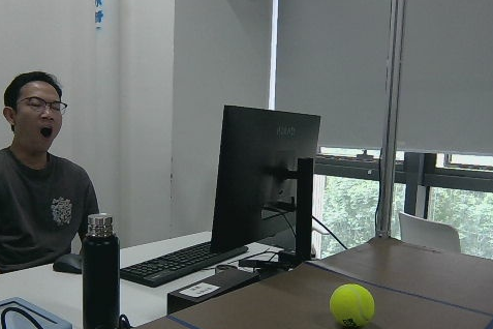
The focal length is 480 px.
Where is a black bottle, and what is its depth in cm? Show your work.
Position in the image: (100, 242)
Opposite edges: (83, 273), (119, 273)
Size in the image = 119 - 83 = 36 px
Real size ~ 6.7 cm
Depth = focal length * real size / size in the image = 480 * 6.7 / 36 = 89.3 cm
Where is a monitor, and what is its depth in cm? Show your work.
Position in the image: (268, 152)
Opposite edges: (261, 239), (273, 110)
Size in the image = sqrt((273 - 261)**2 + (239 - 110)**2) = 130 px
Real size ~ 31.3 cm
Depth = focal length * real size / size in the image = 480 * 31.3 / 130 = 115.6 cm
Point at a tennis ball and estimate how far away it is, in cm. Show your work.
Position in the image: (350, 302)
Opposite edges: (330, 305), (374, 305)
Size in the image = 374 - 330 = 44 px
Real size ~ 6.8 cm
Depth = focal length * real size / size in the image = 480 * 6.8 / 44 = 74.2 cm
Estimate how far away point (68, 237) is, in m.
1.699
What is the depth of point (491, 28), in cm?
212.2
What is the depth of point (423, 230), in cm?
198.9
